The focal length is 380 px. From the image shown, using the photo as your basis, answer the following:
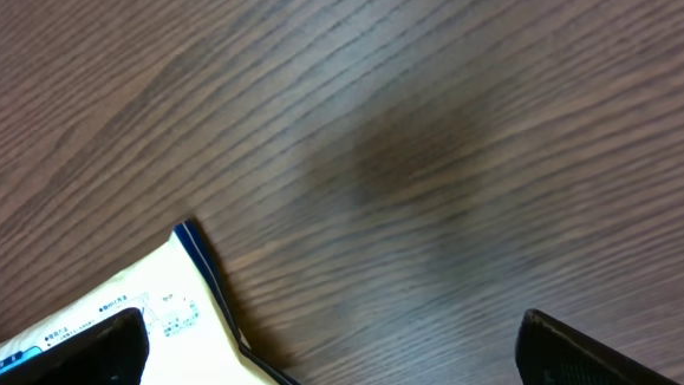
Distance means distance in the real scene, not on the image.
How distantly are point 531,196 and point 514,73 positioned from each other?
65 mm

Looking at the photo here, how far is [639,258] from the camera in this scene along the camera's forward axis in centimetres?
21.0

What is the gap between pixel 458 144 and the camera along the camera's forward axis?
0.205 meters

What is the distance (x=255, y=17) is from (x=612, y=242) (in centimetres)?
22.6

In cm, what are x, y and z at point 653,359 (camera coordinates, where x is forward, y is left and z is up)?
(22.4, -17.8, -9.6)

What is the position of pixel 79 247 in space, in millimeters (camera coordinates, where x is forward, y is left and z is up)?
(249, 175, -37)

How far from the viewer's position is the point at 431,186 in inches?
8.36

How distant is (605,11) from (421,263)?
6.10 inches

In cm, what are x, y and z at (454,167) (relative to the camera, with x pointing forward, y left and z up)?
(20.8, -6.0, 1.4)

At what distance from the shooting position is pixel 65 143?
231 mm

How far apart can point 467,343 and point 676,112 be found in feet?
0.534

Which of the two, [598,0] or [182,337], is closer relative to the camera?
[598,0]

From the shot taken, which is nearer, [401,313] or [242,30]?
[242,30]

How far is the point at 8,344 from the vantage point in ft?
0.830

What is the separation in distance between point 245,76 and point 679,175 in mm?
231

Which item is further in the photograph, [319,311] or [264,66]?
[319,311]

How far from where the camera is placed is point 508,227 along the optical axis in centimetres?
21.4

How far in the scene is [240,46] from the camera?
0.204 m

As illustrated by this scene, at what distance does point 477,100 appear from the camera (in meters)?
0.199

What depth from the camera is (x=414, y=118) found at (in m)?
0.204

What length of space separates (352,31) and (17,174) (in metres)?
0.233
